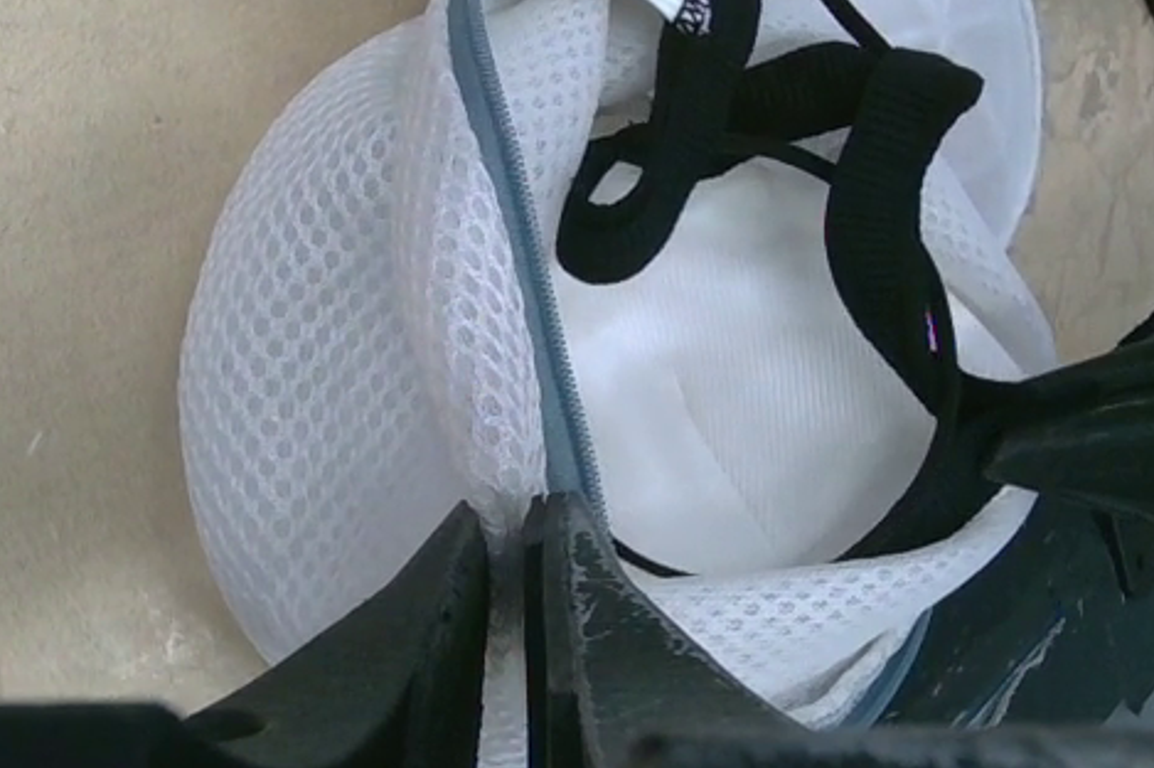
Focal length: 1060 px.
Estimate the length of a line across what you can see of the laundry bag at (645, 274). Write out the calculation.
Physical size ≈ 16.7 cm
Edge pixels: (194, 297), (1008, 256)
Size in pixels = √((1008 - 194)² + (297 - 256)²) = 815 px
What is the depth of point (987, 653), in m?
0.35
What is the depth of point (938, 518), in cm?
20.0
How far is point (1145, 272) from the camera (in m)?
0.43
